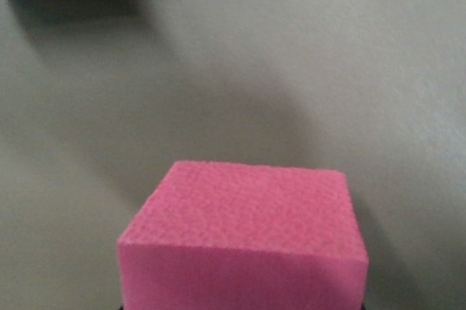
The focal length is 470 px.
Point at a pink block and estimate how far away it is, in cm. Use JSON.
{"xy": [243, 257], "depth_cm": 10.9}
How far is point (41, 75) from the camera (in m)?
0.21
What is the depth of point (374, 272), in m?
0.22
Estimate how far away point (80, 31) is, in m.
0.21
